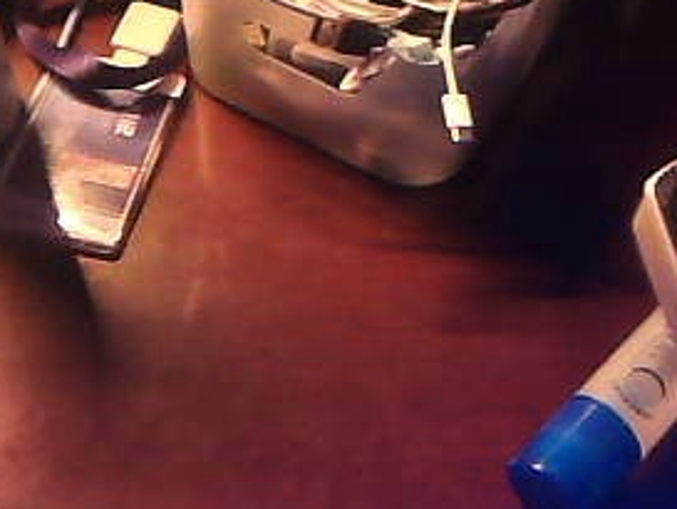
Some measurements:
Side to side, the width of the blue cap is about 3.5 cm.
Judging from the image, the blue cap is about 5.0 cm long.
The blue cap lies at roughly 43.3 cm from the camera.
